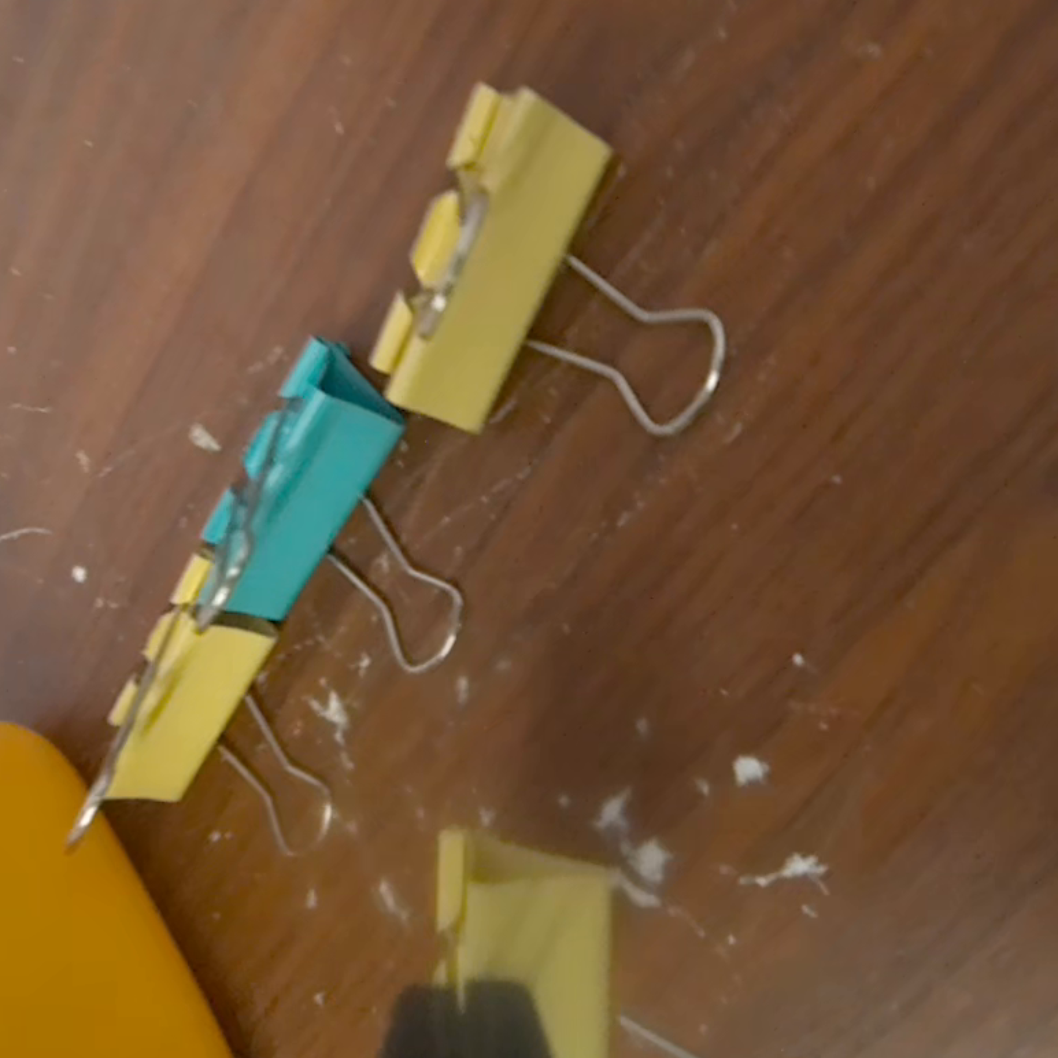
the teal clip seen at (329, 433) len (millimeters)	53
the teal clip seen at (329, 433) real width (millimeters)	23
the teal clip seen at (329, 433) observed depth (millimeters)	174
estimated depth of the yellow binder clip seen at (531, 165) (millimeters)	147
